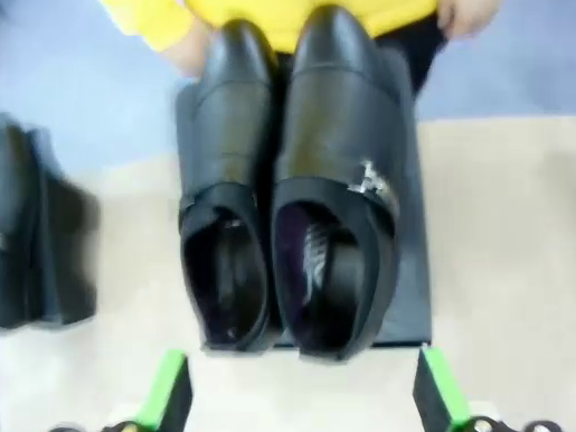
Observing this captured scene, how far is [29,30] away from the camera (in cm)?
218.1

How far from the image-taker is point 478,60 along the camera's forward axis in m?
1.17

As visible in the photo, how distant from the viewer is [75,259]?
474mm

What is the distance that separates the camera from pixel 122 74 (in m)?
1.74

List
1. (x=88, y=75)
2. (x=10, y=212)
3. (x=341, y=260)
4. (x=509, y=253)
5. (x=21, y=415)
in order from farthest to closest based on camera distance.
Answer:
(x=88, y=75), (x=21, y=415), (x=10, y=212), (x=509, y=253), (x=341, y=260)

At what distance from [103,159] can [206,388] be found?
1519 millimetres

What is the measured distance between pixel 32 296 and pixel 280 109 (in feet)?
1.25

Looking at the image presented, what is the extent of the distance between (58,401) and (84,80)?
180.6cm

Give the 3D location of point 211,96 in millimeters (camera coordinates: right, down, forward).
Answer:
(-57, -90, 293)

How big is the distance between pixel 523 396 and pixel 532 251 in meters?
0.14

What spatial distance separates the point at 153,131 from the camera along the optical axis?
160.7 centimetres

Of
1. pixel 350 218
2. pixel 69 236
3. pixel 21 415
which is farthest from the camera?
pixel 21 415

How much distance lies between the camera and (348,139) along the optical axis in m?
0.25

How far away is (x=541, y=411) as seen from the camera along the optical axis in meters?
0.31

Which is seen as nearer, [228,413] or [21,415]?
[228,413]

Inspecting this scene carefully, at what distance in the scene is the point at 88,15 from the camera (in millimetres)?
1959

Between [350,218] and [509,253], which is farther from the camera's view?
[509,253]

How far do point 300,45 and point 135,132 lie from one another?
5.008 feet

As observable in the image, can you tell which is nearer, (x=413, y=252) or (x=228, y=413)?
(x=413, y=252)

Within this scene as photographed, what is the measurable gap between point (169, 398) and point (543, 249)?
1.219 feet

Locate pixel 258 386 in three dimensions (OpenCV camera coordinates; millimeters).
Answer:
(-32, 182, 407)

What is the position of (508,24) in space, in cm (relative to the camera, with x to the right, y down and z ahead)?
(76.0, -68.1, 116.0)

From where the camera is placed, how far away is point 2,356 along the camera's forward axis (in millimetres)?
548
